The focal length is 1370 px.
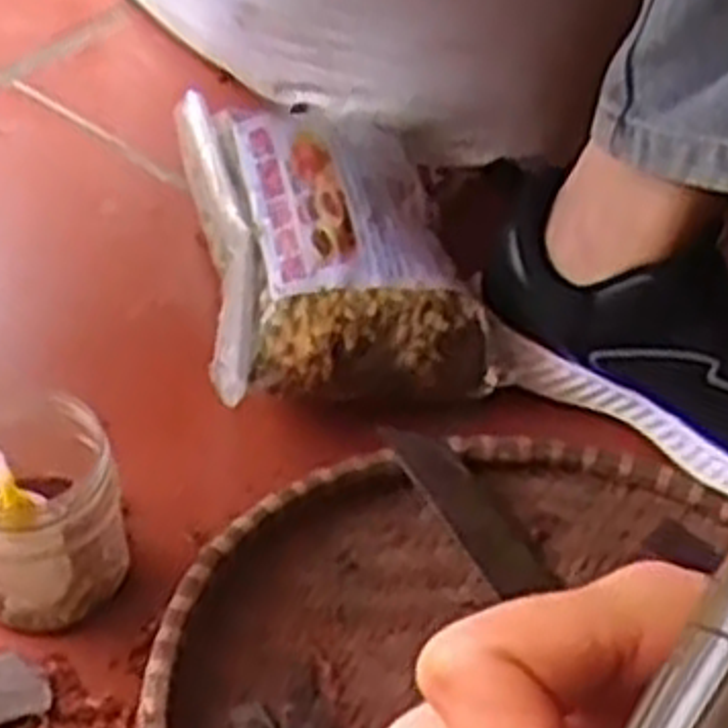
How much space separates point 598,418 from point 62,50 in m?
0.500

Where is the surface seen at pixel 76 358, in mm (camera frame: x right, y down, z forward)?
(-152, -3, 719)

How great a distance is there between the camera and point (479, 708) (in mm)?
215

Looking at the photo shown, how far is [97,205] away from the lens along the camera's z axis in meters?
0.823

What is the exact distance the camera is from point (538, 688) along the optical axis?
216 millimetres

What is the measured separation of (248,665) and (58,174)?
1.250ft

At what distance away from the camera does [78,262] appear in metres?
0.778

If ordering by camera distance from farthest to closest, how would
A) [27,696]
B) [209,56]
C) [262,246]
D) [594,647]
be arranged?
[209,56] → [262,246] → [27,696] → [594,647]

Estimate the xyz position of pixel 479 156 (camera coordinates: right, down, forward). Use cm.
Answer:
(6.8, -12.3, 82.8)

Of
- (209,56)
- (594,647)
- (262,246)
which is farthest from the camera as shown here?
(209,56)

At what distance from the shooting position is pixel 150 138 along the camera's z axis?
92.7 cm

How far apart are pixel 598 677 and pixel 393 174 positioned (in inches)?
21.39

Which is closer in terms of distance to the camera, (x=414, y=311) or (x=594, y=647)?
(x=594, y=647)

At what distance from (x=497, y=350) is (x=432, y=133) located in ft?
0.602

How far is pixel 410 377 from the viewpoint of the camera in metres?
0.677

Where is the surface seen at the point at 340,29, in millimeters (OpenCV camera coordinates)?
(-15, -201, 838)

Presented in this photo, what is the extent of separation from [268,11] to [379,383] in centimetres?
29.9

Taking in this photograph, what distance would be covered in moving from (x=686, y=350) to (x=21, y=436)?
1.026 feet

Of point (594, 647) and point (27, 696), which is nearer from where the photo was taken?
point (594, 647)

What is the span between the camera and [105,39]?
38.36 inches

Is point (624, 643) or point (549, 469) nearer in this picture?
point (624, 643)

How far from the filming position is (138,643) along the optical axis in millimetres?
587

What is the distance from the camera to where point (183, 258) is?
2.587 ft
